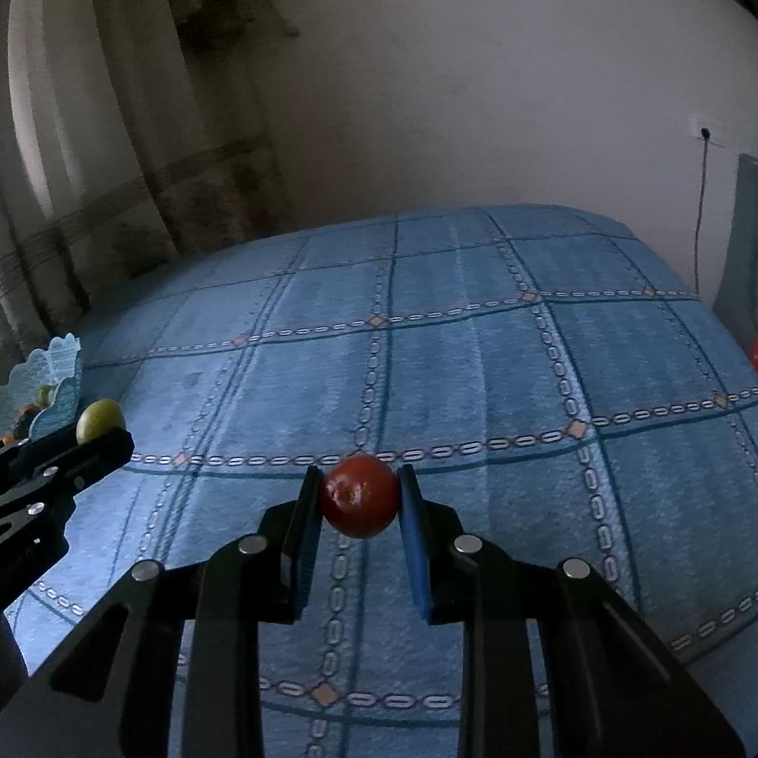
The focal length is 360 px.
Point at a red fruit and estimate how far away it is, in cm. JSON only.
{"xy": [358, 495], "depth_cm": 10.7}
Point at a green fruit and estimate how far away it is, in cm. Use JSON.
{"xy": [102, 417], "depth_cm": 14.3}
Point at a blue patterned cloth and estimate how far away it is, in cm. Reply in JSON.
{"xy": [559, 393], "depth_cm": 19.5}
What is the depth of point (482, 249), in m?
0.342
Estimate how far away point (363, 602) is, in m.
0.141
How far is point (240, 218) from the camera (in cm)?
84.6
